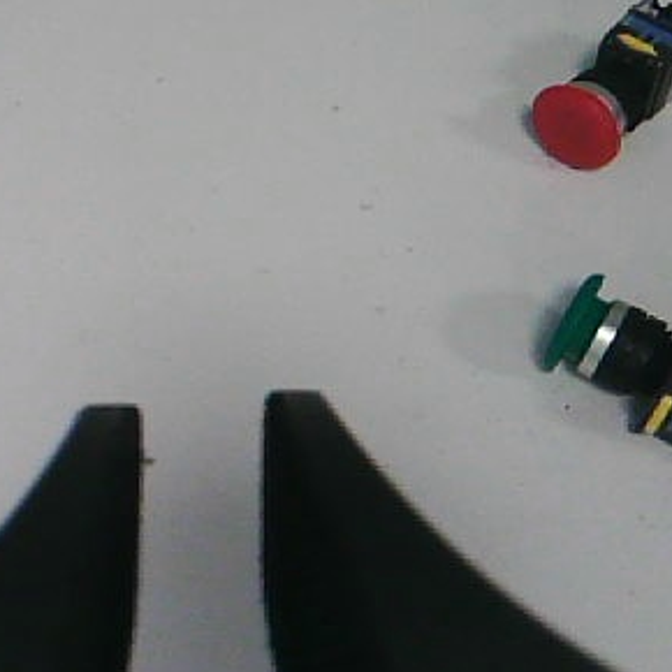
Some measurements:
To tow the red button at <580, 126> closer to the centre of the photo, which side of it should the rope be tied to, right or left? Return JSON.
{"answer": "left"}

Is it false that the red button at <580, 126> sits left of the photo's centre? Return JSON.
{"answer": "yes"}

